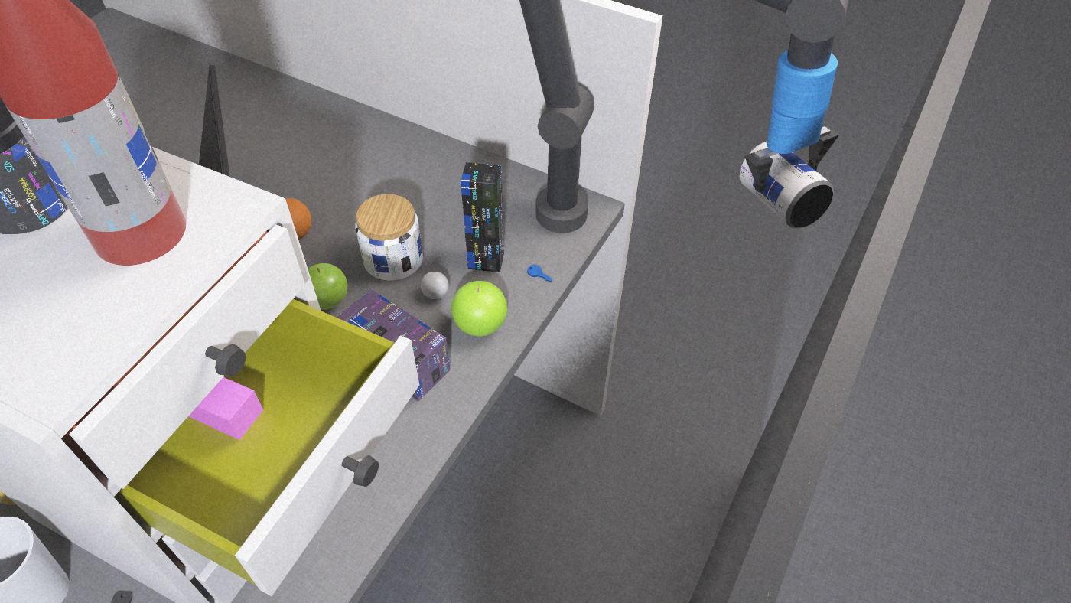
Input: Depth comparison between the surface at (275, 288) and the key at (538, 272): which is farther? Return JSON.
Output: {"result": "key at (538, 272)"}
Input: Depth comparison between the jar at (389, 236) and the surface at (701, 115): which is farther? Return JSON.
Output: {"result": "surface at (701, 115)"}
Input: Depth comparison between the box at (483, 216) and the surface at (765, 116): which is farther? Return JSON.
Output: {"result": "surface at (765, 116)"}
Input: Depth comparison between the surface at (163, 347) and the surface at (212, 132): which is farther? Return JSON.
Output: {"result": "surface at (212, 132)"}
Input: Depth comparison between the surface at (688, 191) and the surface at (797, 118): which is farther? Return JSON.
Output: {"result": "surface at (688, 191)"}
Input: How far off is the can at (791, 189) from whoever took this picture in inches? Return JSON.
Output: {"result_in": 40.0}
